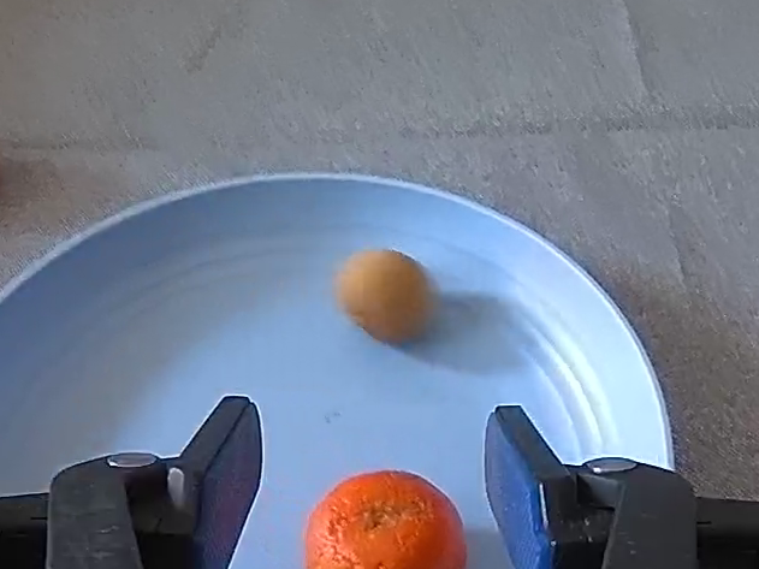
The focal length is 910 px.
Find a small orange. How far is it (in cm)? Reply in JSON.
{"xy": [385, 552], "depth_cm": 18.8}
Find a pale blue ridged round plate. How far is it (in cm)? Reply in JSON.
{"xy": [191, 297], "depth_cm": 28.4}
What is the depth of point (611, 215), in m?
0.307
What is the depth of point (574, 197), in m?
0.315
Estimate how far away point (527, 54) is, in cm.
38.3
